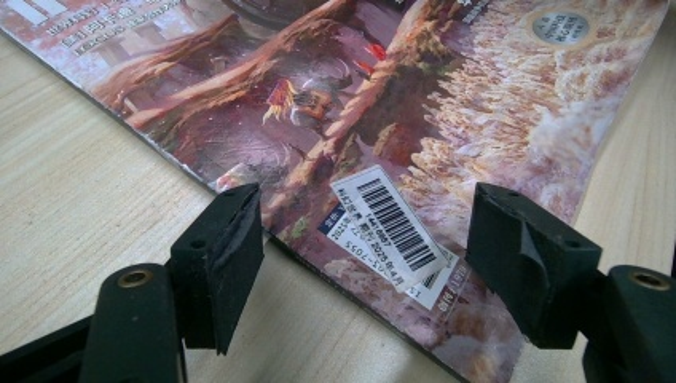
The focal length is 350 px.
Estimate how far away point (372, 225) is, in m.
0.11
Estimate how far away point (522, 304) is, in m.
0.07
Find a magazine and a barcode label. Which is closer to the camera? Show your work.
Magazine: at (364, 104), depth ≈ 13.5 cm
Barcode label: at (404, 249), depth ≈ 11.0 cm
Depths: 11.0 < 13.5
Closer to the camera: barcode label
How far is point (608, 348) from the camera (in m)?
0.06
